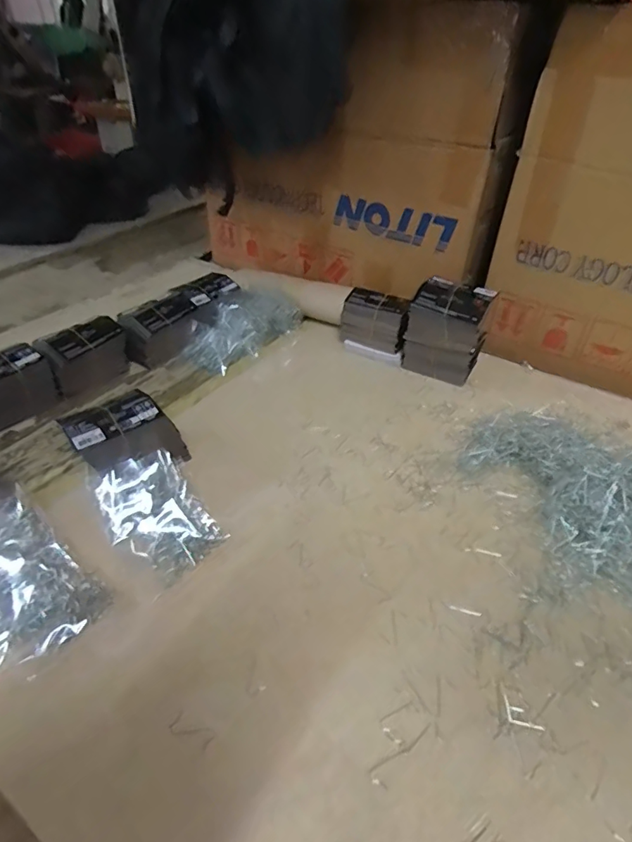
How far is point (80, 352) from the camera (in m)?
0.702
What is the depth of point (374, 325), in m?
0.781
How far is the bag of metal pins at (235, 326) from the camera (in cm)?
83.0
